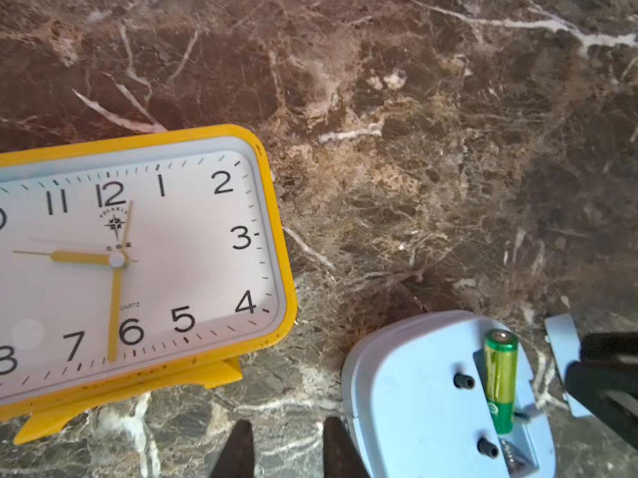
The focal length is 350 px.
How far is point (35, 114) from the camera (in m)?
0.188
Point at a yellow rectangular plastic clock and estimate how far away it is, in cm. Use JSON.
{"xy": [92, 269], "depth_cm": 15.4}
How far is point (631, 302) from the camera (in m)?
0.242
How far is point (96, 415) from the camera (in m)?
0.171
